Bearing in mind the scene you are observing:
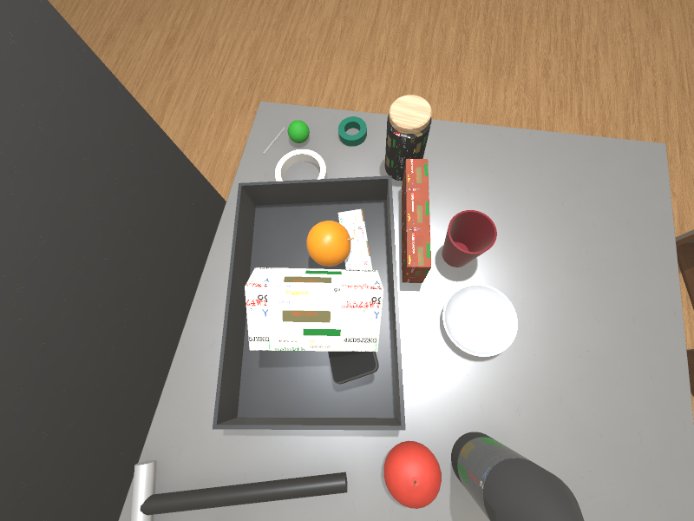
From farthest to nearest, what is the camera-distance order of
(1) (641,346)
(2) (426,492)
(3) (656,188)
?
(3) (656,188)
(1) (641,346)
(2) (426,492)

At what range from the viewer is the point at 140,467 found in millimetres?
486

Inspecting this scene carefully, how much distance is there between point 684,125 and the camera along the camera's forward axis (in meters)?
1.548

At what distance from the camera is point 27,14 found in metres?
0.567

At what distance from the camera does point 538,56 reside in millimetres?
1737

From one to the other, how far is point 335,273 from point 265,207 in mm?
247

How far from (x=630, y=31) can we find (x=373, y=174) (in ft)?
6.853

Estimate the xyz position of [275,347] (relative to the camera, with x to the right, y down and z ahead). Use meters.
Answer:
(-0.097, 0.119, 0.451)

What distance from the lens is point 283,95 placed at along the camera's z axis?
70.56 inches

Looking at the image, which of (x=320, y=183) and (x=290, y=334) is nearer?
(x=290, y=334)

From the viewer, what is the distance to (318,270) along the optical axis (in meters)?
0.471

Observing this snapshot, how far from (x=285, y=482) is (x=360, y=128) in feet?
2.005

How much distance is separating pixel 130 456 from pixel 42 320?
574 mm

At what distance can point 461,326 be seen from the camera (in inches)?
21.01

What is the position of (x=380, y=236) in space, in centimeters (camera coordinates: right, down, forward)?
(6.0, -4.3, 59.4)

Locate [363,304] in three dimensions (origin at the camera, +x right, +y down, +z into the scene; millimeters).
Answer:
(21, 57, 432)

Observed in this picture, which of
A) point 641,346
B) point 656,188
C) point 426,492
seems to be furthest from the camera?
point 656,188

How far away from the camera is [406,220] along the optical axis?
19.83 inches

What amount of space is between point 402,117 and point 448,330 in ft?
1.079

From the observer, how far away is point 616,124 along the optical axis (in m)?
1.577

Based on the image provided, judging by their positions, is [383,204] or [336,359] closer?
[336,359]

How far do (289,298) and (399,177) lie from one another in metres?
0.324

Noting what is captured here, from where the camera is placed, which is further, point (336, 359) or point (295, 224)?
point (295, 224)
